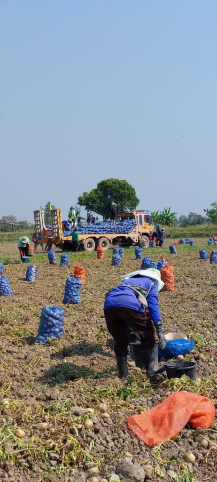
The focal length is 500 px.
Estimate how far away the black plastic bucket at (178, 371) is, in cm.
507.0
